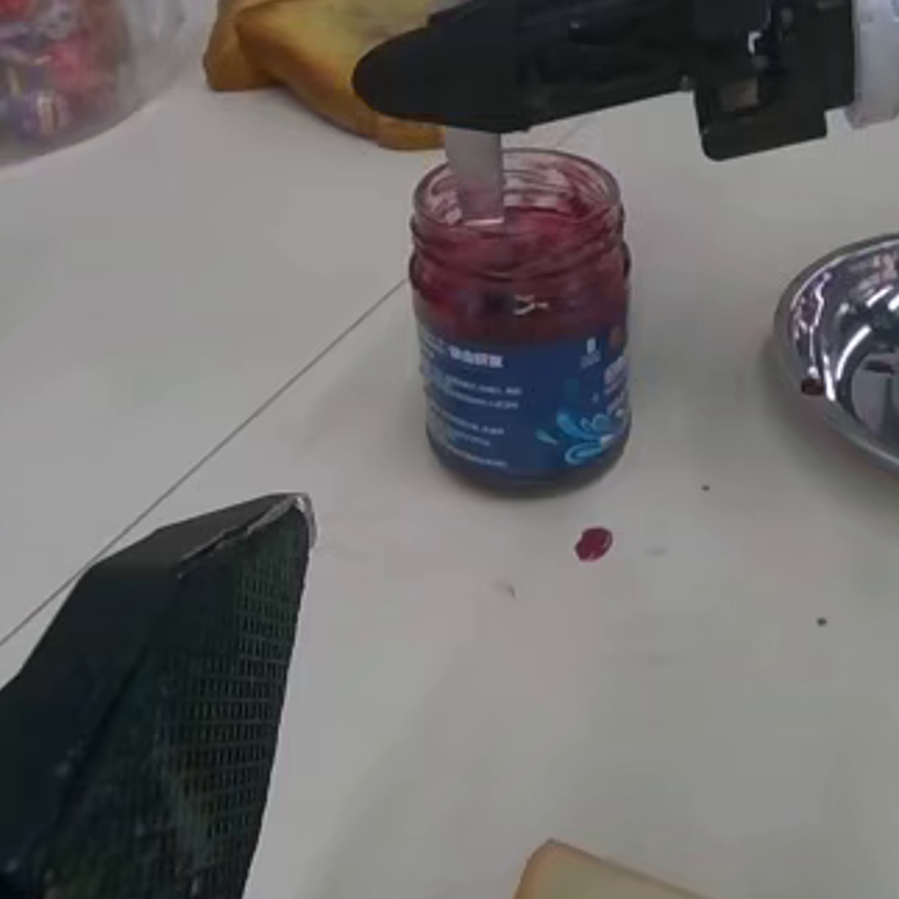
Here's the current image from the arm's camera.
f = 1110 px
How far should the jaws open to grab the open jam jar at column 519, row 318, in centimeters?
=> About 5.4 cm
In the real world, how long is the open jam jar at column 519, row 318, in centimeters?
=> About 9.0 cm
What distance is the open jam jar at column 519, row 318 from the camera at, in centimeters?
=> About 26.8 cm
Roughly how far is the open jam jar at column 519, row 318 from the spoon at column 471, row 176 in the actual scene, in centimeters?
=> About 3.6 cm
